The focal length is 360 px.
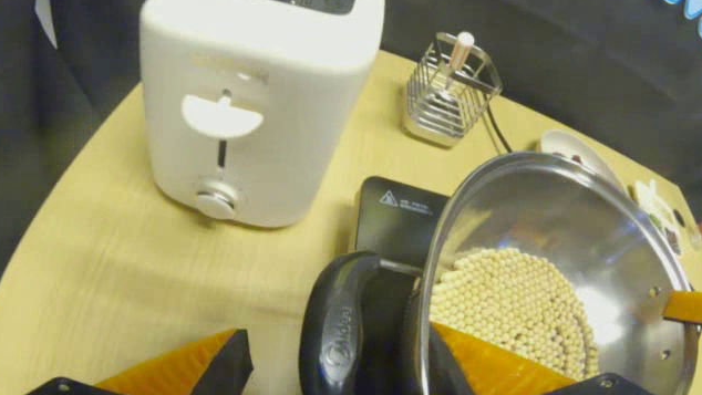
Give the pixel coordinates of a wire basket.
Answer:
(448,89)

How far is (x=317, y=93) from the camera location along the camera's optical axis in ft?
0.508

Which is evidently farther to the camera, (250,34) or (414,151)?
(414,151)

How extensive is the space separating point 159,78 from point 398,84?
1.205ft

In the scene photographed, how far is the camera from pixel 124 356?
6.87 inches

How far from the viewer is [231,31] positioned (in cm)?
13.3

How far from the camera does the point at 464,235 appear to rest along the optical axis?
0.231 m

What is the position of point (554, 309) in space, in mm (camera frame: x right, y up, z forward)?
(162, -106, 238)

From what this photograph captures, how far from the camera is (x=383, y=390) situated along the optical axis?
168 mm

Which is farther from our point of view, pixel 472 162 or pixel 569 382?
pixel 472 162

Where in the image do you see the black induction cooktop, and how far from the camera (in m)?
[394,212], 0.254 m

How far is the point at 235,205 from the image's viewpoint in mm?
223

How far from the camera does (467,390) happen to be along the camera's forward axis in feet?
0.307

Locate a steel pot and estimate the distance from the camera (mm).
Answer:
(573,222), 254 mm

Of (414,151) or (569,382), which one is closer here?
(569,382)

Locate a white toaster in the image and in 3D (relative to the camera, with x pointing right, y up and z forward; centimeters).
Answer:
(256,89), at (-4.3, 5.6, 15.0)

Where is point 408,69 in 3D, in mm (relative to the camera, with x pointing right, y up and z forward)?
(88, 219, 499)

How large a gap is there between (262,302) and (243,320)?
2.1 centimetres

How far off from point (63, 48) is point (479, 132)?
0.771 metres

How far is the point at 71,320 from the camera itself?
171mm

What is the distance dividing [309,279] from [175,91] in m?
0.176
